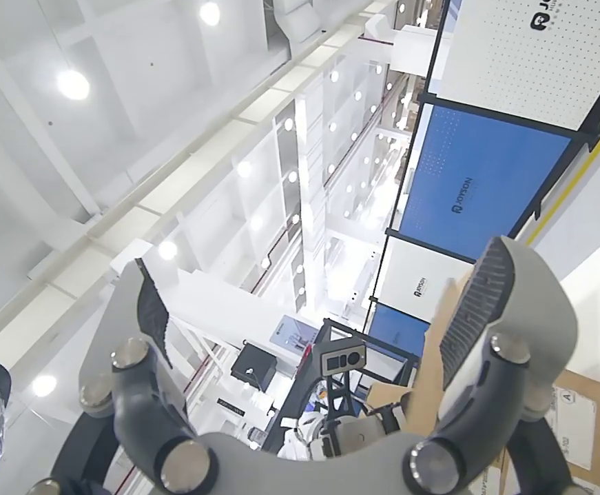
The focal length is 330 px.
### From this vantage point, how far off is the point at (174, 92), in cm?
419.0 cm

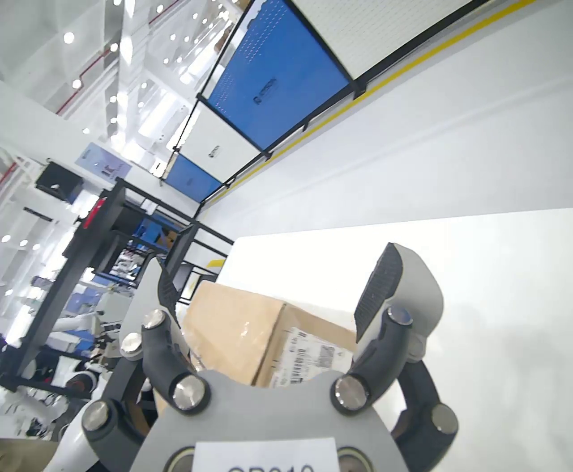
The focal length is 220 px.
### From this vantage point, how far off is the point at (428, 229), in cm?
31.8 cm

